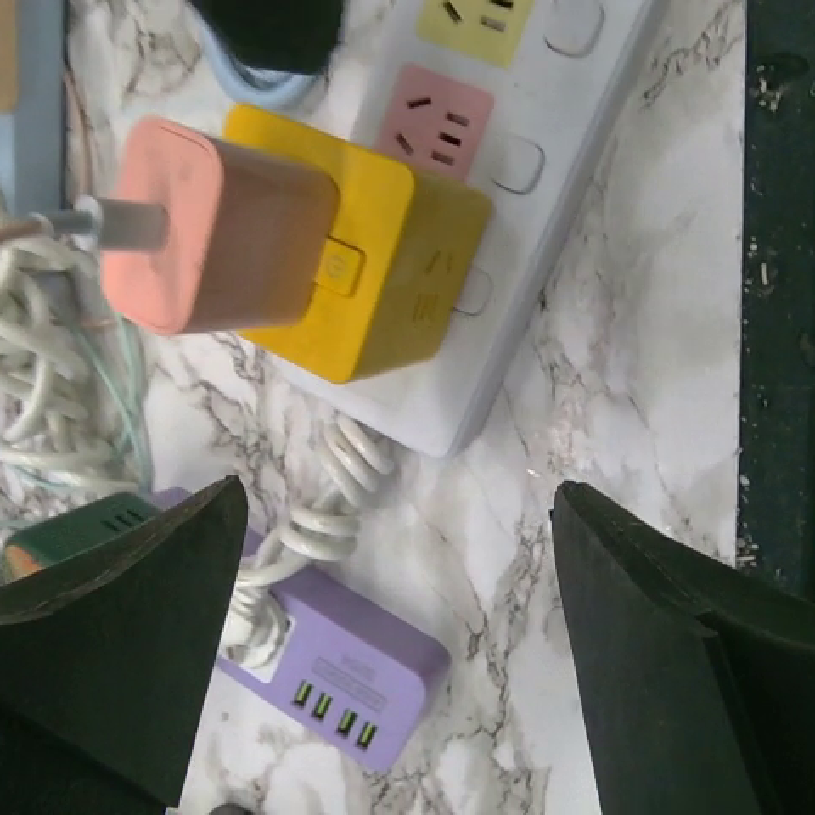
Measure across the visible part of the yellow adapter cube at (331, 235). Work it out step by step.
Physical size ≈ 5.8 cm
Edge pixels: (286, 359), (365, 147)
Size in the image = √((365 - 286)² + (359 - 147)²) = 226 px
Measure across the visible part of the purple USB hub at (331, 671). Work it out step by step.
Physical size ≈ 5.6 cm
Edge pixels: (299, 720), (376, 606)
Size in the image = √((376 - 299)² + (720 - 606)²) = 138 px
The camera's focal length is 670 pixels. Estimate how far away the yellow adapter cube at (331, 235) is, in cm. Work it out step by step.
Distance from the camera = focal length × physical size / size in the image = 670 × 5.8 / 226 = 17.2 cm
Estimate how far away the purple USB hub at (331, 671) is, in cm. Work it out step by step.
Distance from the camera = focal length × physical size / size in the image = 670 × 5.6 / 138 = 27.2 cm
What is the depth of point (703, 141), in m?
0.215
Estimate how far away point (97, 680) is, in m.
0.082
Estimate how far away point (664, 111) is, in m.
0.217
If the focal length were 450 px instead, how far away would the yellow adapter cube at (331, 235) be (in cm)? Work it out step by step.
Distance from the camera = focal length × physical size / size in the image = 450 × 5.8 / 226 = 11.5 cm
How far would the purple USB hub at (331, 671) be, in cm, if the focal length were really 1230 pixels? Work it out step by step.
Distance from the camera = focal length × physical size / size in the image = 1230 × 5.6 / 138 = 49.9 cm
